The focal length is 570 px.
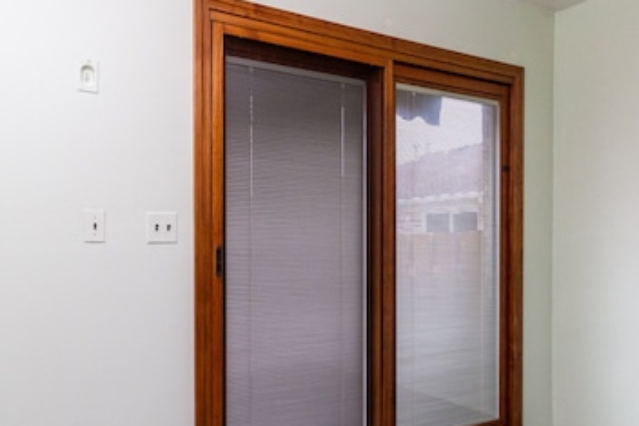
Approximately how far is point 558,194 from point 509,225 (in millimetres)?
417

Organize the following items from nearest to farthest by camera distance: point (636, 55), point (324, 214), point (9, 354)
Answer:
1. point (9, 354)
2. point (324, 214)
3. point (636, 55)

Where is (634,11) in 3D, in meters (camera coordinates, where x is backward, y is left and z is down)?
(-3.28, -1.62, -1.03)

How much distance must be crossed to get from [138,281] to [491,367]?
2.16 meters

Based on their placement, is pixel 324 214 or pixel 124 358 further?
pixel 324 214

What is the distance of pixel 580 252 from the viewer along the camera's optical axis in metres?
3.41

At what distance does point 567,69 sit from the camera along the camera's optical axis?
357 cm

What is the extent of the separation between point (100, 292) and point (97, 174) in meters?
0.43

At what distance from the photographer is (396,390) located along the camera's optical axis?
9.35 ft

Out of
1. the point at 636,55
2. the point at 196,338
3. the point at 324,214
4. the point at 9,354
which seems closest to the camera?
the point at 9,354

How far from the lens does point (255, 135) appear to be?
8.18ft

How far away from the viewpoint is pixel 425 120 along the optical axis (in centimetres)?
309

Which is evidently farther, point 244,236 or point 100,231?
point 244,236

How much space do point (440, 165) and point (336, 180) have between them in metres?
0.68

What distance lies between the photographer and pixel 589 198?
3396 millimetres

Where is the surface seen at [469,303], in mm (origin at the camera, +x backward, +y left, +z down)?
(-3236, -821, 515)

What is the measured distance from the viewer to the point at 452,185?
318 centimetres

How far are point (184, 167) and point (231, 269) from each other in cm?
48

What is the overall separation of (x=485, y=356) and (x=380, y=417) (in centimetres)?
88

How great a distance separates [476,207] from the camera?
329cm

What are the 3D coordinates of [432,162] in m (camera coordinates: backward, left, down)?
(-3.11, -0.58, -0.25)

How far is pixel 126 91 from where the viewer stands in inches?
83.0

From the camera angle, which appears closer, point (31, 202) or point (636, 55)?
point (31, 202)
